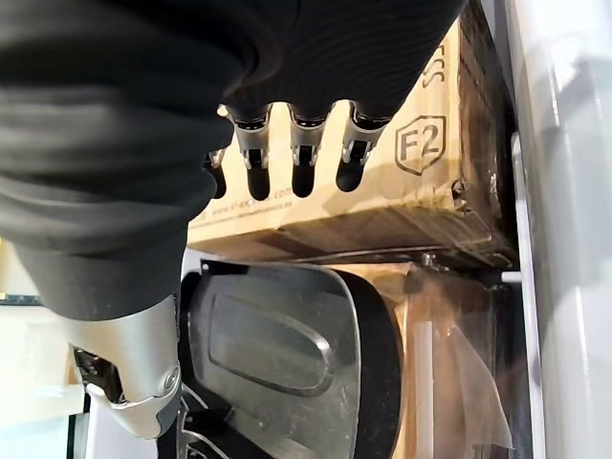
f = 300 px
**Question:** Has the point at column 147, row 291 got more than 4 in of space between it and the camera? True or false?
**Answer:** False.

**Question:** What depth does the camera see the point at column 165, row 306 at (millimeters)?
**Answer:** 71 mm.

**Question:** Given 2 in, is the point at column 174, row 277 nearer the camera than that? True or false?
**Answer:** False.

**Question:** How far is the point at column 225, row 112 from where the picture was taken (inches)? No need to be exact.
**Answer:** 6 in.

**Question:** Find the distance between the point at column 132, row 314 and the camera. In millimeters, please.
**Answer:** 65 mm.

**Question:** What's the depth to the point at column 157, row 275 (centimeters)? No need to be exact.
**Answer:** 6 cm.

